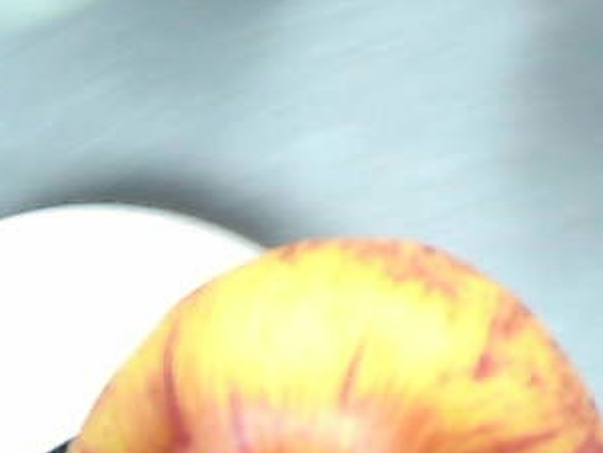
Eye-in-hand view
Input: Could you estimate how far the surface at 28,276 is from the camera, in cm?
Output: about 29.6 cm
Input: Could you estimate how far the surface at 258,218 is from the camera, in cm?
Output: about 28.8 cm
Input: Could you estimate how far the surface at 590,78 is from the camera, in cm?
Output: about 26.8 cm
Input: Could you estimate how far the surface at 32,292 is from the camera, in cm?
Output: about 29.9 cm
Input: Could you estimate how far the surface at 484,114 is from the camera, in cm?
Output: about 27.4 cm
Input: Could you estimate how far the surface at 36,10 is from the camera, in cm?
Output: about 30.3 cm
